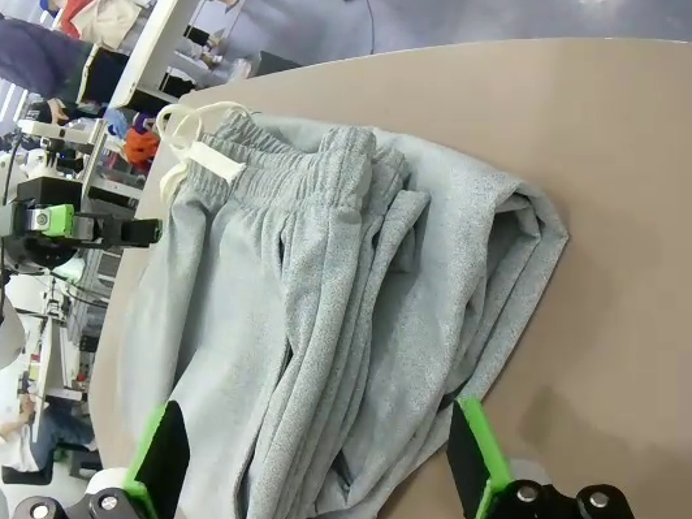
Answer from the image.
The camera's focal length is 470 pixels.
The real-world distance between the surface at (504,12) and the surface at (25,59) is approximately 7.2 feet.
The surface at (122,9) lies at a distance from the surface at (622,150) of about 13.6 feet.
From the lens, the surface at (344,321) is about 0.6 feet away.
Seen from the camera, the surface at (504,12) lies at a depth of 4.6 feet.
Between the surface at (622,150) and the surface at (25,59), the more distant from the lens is the surface at (25,59).
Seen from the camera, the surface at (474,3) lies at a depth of 5.0 feet.
